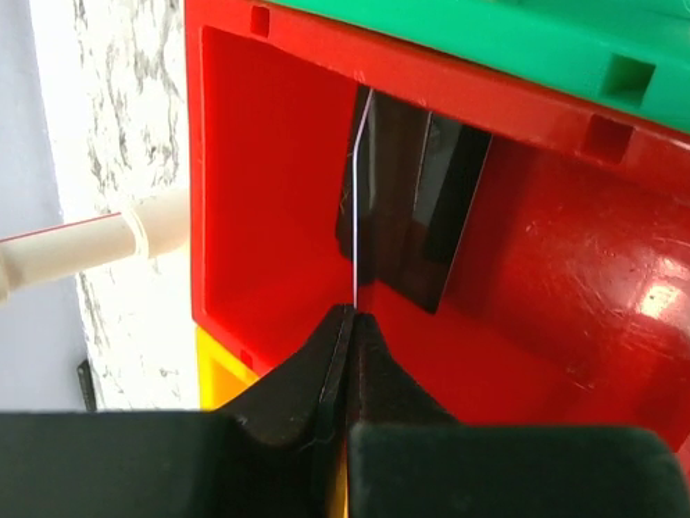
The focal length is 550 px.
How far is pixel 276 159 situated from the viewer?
0.192m

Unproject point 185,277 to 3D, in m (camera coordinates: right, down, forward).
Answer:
(-0.109, 0.012, 0.380)

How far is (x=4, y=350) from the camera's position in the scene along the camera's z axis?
0.544 meters

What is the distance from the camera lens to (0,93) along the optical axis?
1.444 feet

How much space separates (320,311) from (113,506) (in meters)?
0.178

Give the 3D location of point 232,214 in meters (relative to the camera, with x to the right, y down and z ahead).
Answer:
(-0.039, -0.015, 0.191)

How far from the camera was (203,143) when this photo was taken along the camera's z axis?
0.559 feet

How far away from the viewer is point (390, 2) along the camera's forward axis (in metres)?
0.104

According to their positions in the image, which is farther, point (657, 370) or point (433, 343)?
point (433, 343)

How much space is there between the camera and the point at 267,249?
210 millimetres

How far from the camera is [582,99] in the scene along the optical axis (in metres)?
0.088

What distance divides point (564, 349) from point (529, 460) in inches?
6.76

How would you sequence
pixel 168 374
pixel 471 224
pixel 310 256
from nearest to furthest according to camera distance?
pixel 471 224
pixel 310 256
pixel 168 374

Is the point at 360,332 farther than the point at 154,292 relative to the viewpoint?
No

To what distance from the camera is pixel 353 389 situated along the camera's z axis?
92mm

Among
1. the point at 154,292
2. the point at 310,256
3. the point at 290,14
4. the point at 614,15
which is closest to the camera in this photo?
the point at 614,15

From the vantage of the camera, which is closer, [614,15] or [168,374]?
[614,15]

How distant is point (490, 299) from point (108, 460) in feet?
0.605

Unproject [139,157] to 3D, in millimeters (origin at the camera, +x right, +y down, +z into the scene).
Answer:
(-137, -68, 371)

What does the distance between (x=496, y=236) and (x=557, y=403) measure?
0.062 m

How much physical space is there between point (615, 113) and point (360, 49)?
5.5 centimetres

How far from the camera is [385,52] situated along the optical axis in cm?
11.1

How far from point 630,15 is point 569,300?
0.315 feet
